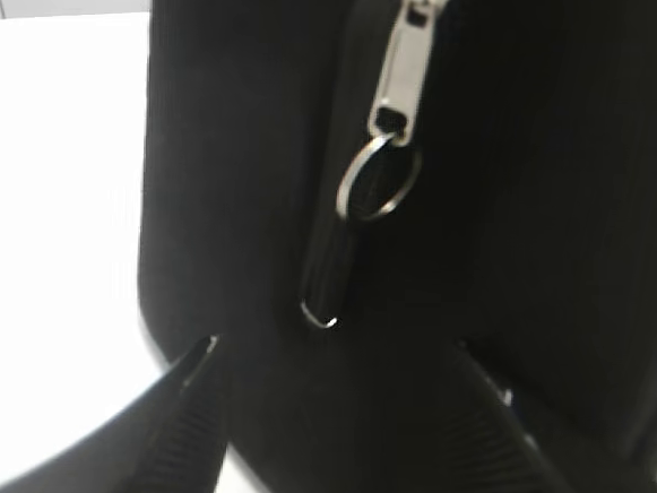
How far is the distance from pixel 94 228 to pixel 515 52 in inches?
8.36

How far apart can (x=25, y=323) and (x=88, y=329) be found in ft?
0.077

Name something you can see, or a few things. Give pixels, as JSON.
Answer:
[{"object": "silver zipper slider", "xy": [406, 58]}]

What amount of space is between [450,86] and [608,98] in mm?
27

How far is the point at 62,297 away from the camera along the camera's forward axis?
0.225 m

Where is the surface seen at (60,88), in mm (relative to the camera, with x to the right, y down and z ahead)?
(-159, -94, 329)

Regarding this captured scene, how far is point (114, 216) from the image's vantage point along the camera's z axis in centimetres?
26.1

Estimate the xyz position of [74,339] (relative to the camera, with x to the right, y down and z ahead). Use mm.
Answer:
(-95, 35, 211)

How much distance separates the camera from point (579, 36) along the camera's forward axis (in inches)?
3.54

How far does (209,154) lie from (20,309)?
4.76 inches

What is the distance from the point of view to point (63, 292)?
8.93 inches

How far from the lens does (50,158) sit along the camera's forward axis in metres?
0.282

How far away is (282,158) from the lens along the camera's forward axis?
138mm

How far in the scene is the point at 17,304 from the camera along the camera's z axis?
219mm

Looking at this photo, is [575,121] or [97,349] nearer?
[575,121]

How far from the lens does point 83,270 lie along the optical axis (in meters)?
0.236

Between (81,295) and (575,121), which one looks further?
(81,295)

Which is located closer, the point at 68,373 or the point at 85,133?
the point at 68,373
